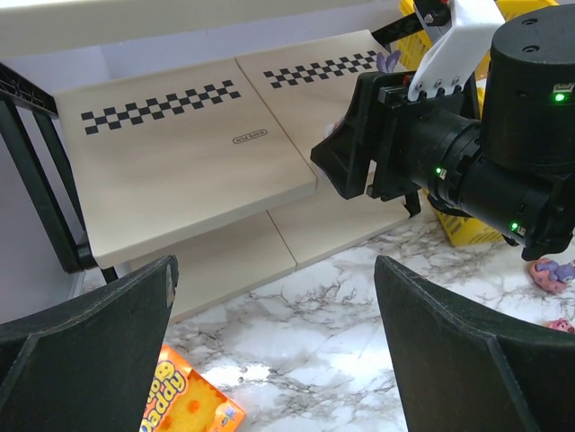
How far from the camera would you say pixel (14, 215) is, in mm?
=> 422 millimeters
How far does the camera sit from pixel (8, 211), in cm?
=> 41.2 centimeters
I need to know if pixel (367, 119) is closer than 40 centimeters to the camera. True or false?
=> true
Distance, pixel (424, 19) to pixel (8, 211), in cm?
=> 47.5 centimeters
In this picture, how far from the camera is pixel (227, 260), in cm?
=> 54.3 centimeters
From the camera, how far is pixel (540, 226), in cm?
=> 19.6 centimeters
